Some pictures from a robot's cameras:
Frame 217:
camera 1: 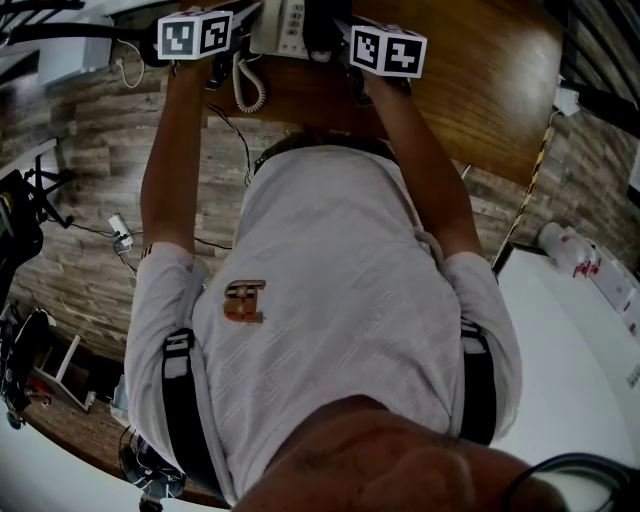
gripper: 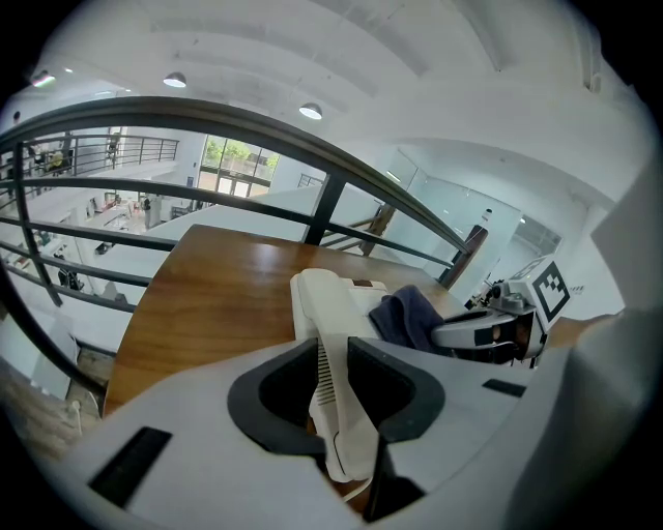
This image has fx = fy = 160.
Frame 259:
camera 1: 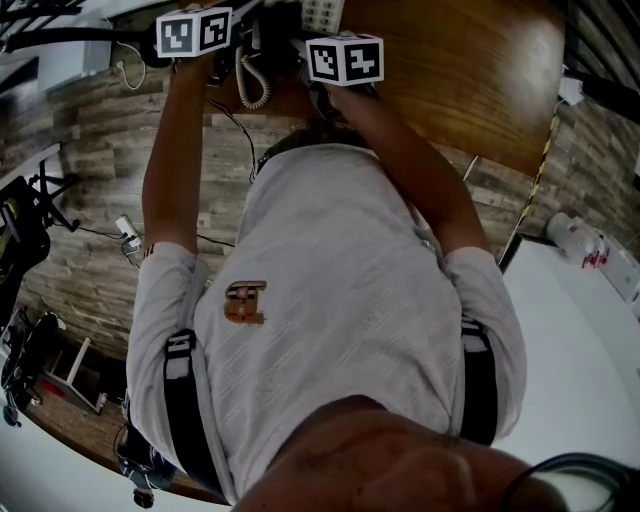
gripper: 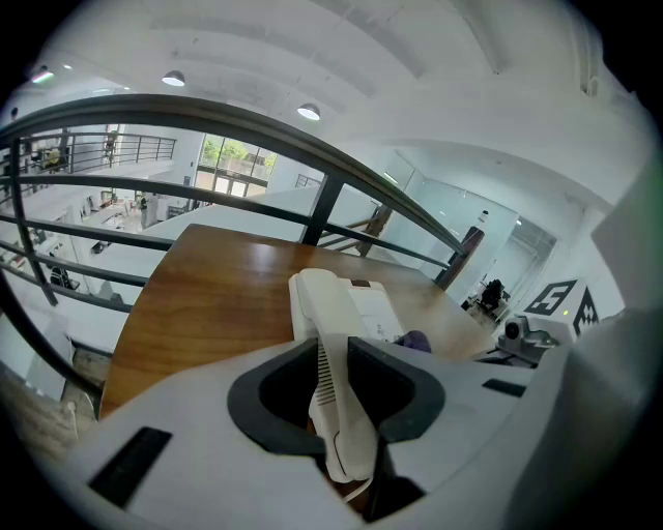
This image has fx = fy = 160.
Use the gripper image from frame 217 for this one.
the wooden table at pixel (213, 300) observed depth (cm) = 19.2
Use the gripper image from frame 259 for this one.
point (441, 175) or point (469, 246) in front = point (469, 246)
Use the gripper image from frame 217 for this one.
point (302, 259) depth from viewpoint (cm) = 38.3
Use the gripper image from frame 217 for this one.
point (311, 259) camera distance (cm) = 40.0
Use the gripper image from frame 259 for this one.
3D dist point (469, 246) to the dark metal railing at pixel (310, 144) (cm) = 218.5
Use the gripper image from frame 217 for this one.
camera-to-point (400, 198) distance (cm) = 54.3
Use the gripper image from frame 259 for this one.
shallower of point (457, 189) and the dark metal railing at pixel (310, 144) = dark metal railing at pixel (310, 144)
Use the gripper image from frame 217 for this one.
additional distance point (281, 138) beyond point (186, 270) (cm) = 11.1
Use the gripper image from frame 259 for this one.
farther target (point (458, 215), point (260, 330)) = point (458, 215)
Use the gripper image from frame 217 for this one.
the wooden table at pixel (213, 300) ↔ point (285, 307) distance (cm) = 11.1
